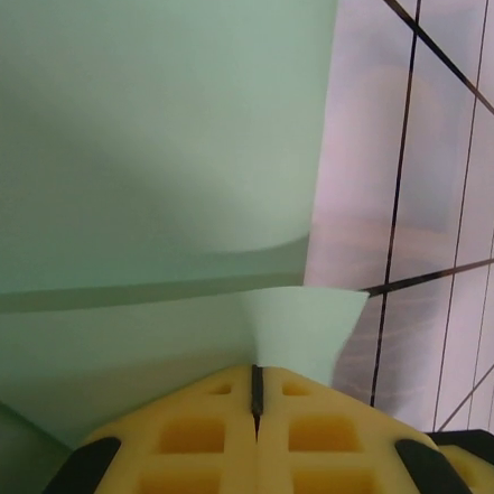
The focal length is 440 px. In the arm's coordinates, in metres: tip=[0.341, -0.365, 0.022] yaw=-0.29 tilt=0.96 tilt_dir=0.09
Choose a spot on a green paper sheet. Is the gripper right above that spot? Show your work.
Green paper sheet: pixel (110, 115)
Going straight down, the gripper lands at: (224, 376)
Gap right in the image ≈ -0.025 m
Gap up in the image ≈ 0.055 m
Image right, in the arm's axes = (cos(yaw), sin(yaw)) = (cos(-0.29), sin(-0.29)) = (0.958, -0.286)
Image up, in the arm's axes = (-sin(yaw), cos(yaw)) = (0.286, 0.958)
Move = gap right × image right + gap up × image up = -0.025 × (0.958, -0.286) + 0.055 × (0.286, 0.958) = (-0.008, 0.060) m
Goal = tip + move = (0.341, -0.365) + (-0.008, 0.060) = (0.333, -0.305) m
Length of the move = √((-0.008)² + 0.060²) = 0.061 m
Lined up (within 0.02 m)? 0.061 ≥ 0.02, so no
